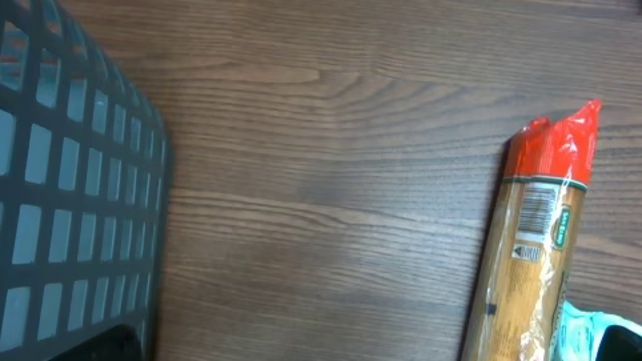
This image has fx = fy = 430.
From the lens, pixel (275,160) is about 386 millimetres away.
Pixel (69,180) lies at roughly 228 millimetres from the camera.
The z-distance from the camera to pixel (301,348) is 356 millimetres.
Relative to the camera, pixel (265,300) sits at a depth of 366 millimetres.
Of the two, pixel (25,224) and pixel (441,168), the one nearest the camera is pixel (25,224).
The distance from the camera to pixel (356,1) is 404 millimetres.
